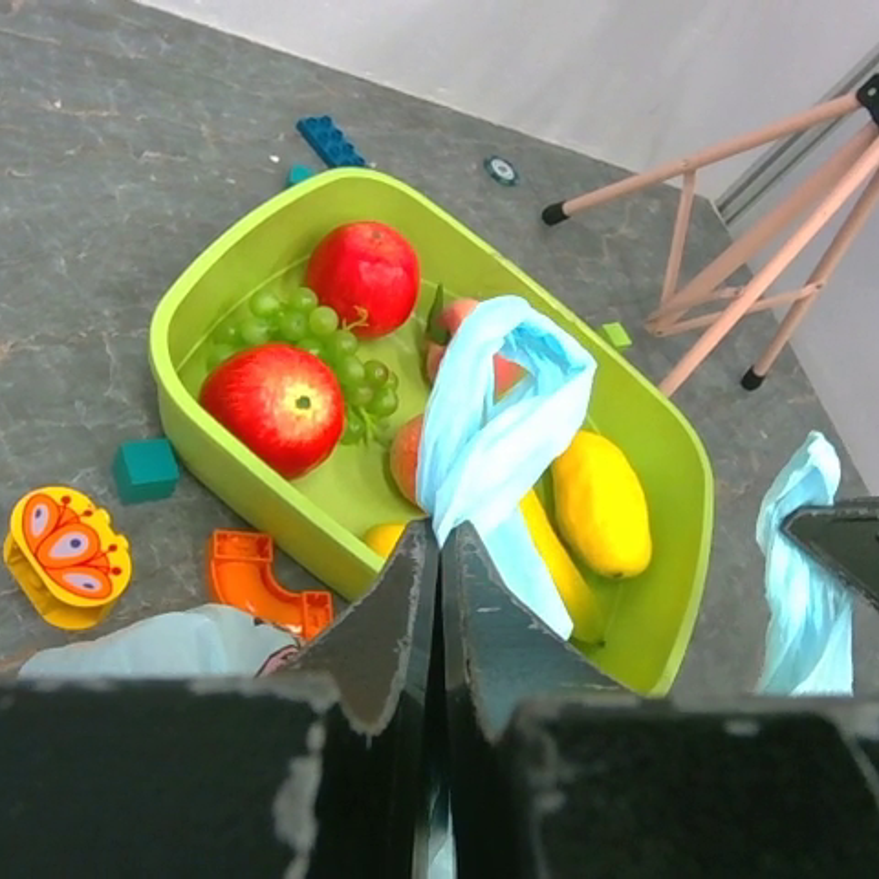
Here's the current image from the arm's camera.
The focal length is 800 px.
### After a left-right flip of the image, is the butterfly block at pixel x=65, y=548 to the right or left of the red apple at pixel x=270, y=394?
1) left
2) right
2) right

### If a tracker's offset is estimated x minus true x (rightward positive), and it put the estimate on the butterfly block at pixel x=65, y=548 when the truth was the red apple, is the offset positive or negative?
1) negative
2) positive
1) negative

